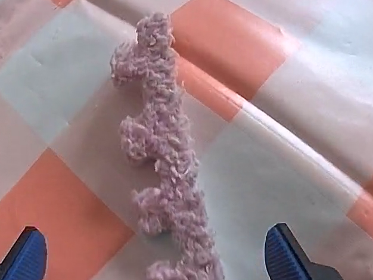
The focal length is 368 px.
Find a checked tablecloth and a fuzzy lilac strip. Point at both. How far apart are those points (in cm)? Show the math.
Checked tablecloth: at (372, 162), depth ~ 12.3 cm
Fuzzy lilac strip: at (173, 198), depth ~ 13.0 cm
Gap in the image plane ~ 7.8 cm
Depth gap = 13.0 - 12.3 = 0.7 cm
Distance = sqrt(gap in the image plane**2 + depth gap**2) = sqrt(7.8**2 + 0.7**2) = 7.8 cm
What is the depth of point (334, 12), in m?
0.16
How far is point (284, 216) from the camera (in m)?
0.12
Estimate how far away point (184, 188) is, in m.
0.13
